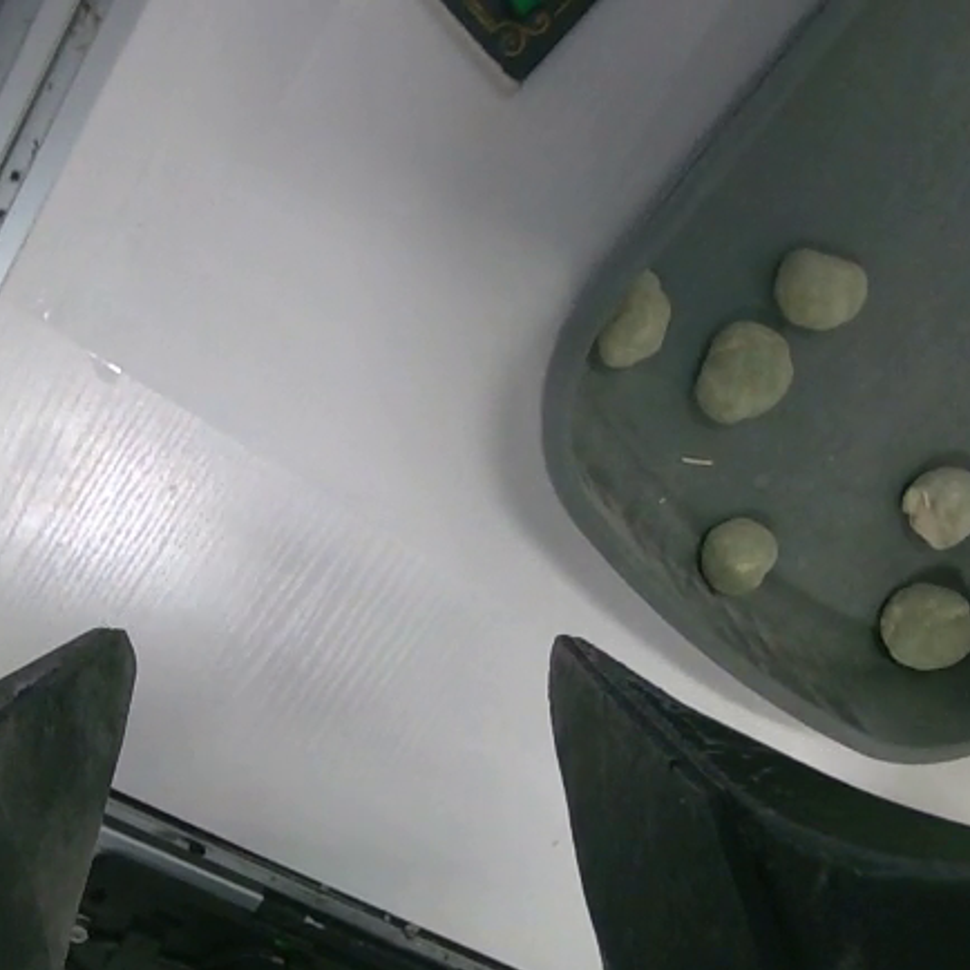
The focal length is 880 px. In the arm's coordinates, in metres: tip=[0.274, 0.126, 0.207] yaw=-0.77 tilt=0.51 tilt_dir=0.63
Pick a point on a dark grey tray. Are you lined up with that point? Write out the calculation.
Dark grey tray: pixel (915, 135)
Going straight down, the gripper lands at: (335, 407)
Offset right in the image ~ 0.208 m
Offset up in the image ~ 0.096 m
Image right, in the arm's axes = (cos(yaw), sin(yaw)) = (cos(-0.77), sin(-0.77)) = (0.718, -0.696)
Image up, in the arm's axes = (-sin(yaw), cos(yaw)) = (0.696, 0.718)
Move = offset right * image right + offset up * image up = 0.208 * (0.718, -0.696) + 0.096 * (0.696, 0.718) = (0.216, -0.076) m
New position = tip + move = (0.274, 0.126) + (0.216, -0.076) = (0.490, 0.050) m
Distance to move = sqrt(0.216**2 + (-0.076)**2) = 0.229 m
Lined up (within 0.02 m)? 0.229 >= 0.02, so no
